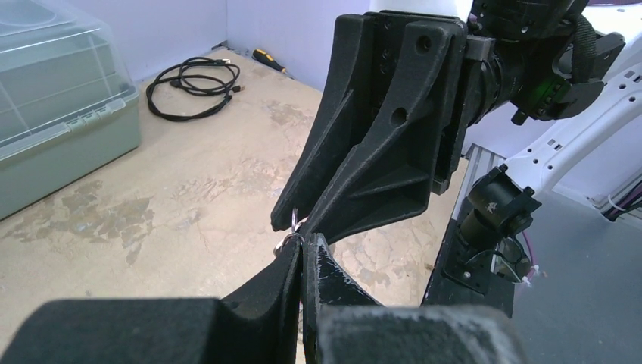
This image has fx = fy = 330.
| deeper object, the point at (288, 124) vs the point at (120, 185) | The point at (288, 124) |
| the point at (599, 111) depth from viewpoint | 0.395 m |
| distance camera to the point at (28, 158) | 0.409 m |
